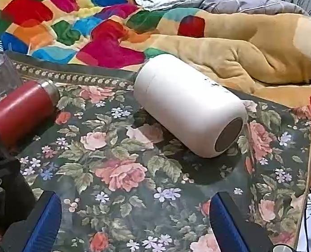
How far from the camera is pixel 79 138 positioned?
0.36 meters

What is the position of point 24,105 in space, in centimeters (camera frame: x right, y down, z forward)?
(-17.5, -2.8, 34.3)

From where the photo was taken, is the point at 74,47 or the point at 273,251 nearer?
the point at 273,251

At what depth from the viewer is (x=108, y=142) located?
0.36 m

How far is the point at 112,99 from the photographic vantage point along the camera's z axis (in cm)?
42.1

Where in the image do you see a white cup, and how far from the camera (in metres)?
(191, 106), 0.302 metres

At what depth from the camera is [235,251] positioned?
8.5 centimetres

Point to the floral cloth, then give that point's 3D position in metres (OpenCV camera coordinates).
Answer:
(142, 190), at (-0.015, 0.073, 0.308)

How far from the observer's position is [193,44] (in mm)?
705

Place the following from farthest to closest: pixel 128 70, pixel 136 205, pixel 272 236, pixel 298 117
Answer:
pixel 128 70
pixel 298 117
pixel 272 236
pixel 136 205

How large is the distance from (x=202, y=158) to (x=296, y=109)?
24.7cm

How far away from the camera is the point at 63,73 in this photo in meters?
0.61

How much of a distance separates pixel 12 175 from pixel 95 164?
132 mm

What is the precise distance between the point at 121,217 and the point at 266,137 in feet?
0.86

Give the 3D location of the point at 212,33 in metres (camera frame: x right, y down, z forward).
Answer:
(0.162, -0.256, 0.733)

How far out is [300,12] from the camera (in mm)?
745

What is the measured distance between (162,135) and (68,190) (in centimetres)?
14.2

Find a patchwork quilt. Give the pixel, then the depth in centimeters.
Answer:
[164,34], 79.2 centimeters

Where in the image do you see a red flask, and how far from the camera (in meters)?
(21,112), 0.339 meters

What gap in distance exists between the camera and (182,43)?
28.33 inches

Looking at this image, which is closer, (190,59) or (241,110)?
(241,110)
